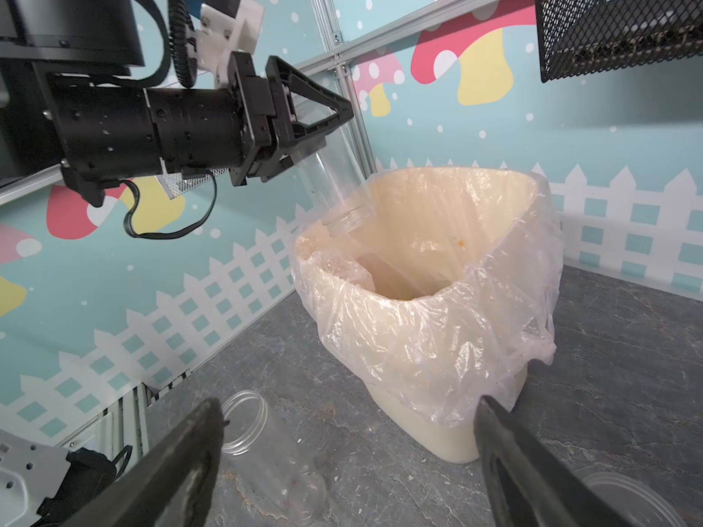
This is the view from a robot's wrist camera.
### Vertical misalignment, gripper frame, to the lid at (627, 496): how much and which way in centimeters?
down by 15.1

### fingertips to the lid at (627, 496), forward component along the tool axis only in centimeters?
5.6

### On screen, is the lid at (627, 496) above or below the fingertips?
below

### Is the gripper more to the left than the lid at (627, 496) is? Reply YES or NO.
YES

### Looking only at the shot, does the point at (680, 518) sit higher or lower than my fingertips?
lower

